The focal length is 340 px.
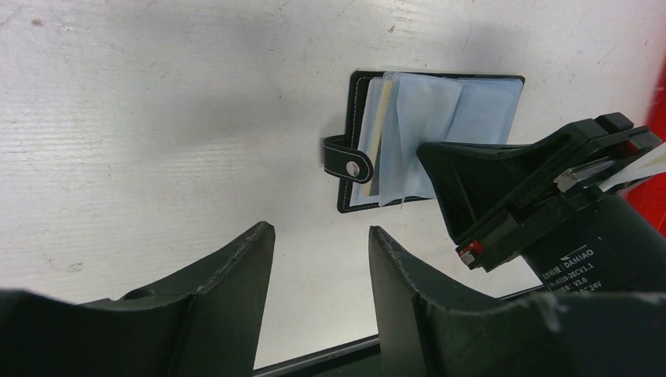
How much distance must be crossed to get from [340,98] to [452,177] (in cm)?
9.3

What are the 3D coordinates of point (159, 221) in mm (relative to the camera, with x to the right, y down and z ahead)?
(-105, 17, 207)

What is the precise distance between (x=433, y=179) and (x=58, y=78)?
22.5cm

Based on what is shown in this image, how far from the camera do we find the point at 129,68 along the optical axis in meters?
0.167

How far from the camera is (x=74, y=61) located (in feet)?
0.513

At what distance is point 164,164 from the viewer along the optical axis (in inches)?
7.63

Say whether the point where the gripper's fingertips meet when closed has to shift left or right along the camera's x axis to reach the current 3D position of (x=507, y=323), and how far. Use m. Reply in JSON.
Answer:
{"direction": "right", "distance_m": 0.025}

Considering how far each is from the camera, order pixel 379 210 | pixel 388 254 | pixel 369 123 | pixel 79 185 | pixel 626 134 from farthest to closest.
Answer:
pixel 379 210 > pixel 369 123 > pixel 79 185 > pixel 626 134 > pixel 388 254

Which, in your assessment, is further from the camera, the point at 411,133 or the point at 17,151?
the point at 411,133

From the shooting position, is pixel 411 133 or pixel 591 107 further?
pixel 591 107

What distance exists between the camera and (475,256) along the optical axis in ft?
0.657

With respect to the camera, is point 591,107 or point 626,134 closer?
point 626,134

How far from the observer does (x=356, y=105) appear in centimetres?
22.2

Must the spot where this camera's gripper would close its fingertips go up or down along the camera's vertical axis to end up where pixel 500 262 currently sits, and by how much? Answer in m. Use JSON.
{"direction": "down", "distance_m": 0.022}

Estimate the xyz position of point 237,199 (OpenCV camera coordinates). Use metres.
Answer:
(-0.061, 0.004, 0.223)

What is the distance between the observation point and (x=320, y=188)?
0.246m

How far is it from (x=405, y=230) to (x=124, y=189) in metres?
0.220

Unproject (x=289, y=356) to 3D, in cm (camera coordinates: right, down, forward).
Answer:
(-3.9, 15.3, 31.6)

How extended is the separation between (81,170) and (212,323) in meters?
0.151

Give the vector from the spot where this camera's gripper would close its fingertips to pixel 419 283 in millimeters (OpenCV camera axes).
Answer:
(27, 5, -67)

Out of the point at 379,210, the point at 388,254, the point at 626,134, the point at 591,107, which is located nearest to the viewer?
the point at 388,254

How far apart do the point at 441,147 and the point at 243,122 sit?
5.29 inches

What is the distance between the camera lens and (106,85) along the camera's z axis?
16.5 centimetres

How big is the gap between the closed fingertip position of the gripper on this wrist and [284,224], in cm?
10.2

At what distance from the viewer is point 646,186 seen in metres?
0.420

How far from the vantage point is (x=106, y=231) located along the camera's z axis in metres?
0.197
